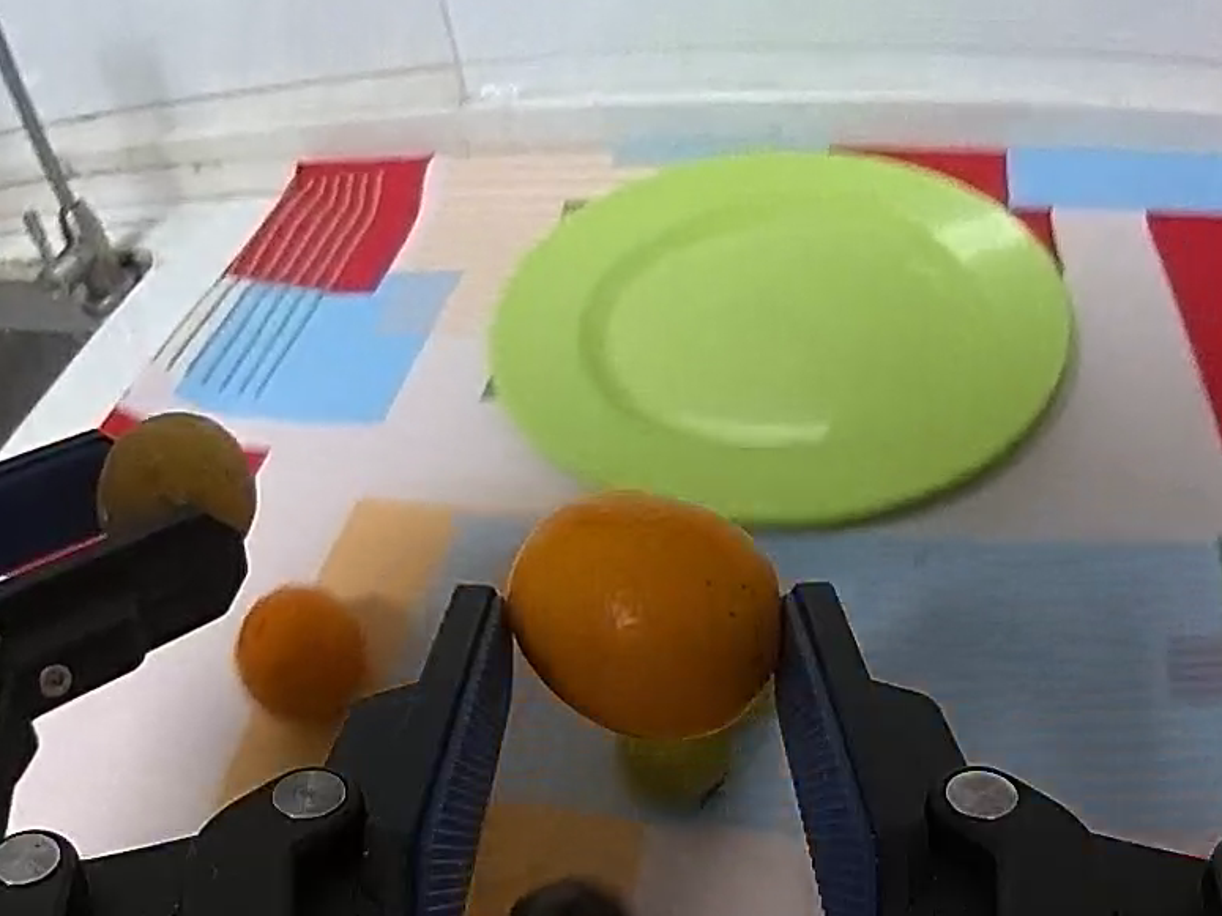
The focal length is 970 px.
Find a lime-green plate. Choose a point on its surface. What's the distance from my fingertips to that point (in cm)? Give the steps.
Where the fingertips would meet: at (649, 617), depth ≈ 12.9 cm
Lime-green plate: at (746, 336), depth ≈ 37.3 cm
Forward = object depth - fingertip depth = 37.3 - 12.9 = 24.4 cm
Right of the fingertips ≈ 3.9 cm
Down from the fingertips ≈ -4.2 cm
Straight-line distance = √(forward² + right² + down²) = √(24.4² + 3.9² + (-4.2)²) = 25.1 cm
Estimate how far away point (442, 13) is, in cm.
46.6
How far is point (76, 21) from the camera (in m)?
0.504
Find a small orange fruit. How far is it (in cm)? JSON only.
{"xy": [298, 648], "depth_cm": 25.1}
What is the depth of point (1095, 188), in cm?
41.2
